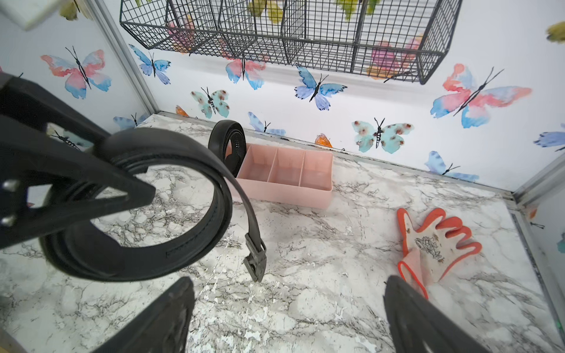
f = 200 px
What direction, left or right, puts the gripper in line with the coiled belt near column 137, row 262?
Left.
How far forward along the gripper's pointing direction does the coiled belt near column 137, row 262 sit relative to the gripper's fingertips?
Estimated 6.9 cm.
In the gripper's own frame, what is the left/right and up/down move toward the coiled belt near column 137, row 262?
Move 14.0 cm to the left and 6.4 cm down.
